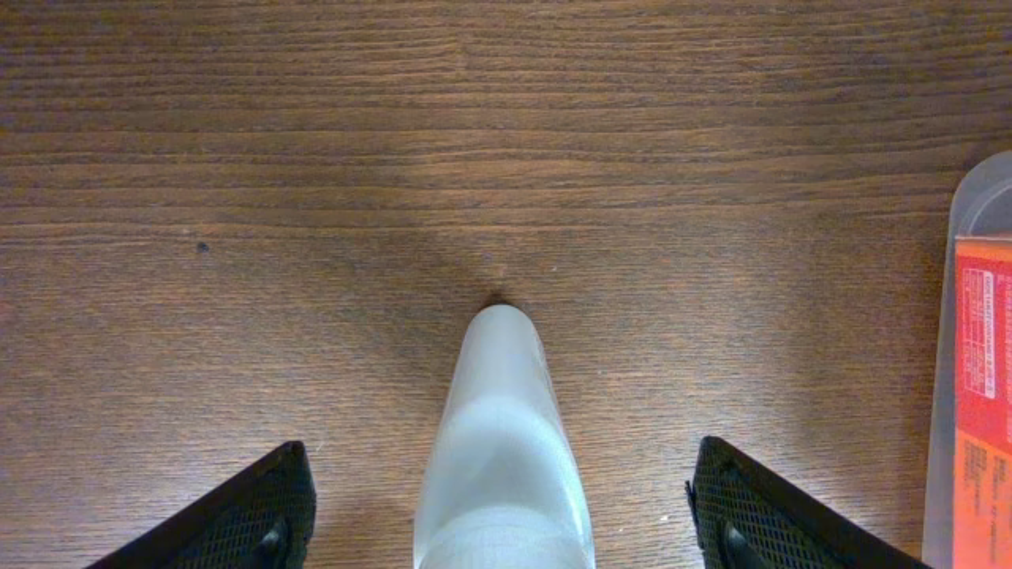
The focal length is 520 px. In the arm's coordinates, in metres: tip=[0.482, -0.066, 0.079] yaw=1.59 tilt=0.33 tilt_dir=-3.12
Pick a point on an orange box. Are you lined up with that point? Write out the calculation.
Orange box: pixel (982, 481)
Where the gripper would land: (505, 467)
Gap right in the image ≈ 0.158 m
Gap up in the image ≈ -0.039 m
Image right, in the arm's axes = (cos(yaw), sin(yaw)) = (cos(1.59), sin(1.59)) = (-0.019, 1.000)
Image up, in the arm's axes = (-sin(yaw), cos(yaw)) = (-1.000, -0.019)
Move = gap right × image right + gap up × image up = 0.158 × (-0.019, 1.000) + (-0.039) × (-1.000, -0.019) = (0.036, 0.159) m
New position = tip + move = (0.482, -0.066) + (0.036, 0.159) = (0.518, 0.093) m
Distance to move = √(0.036² + 0.159²) = 0.163 m
Lined up (within 0.02 m)? 0.163 ≥ 0.02, so no
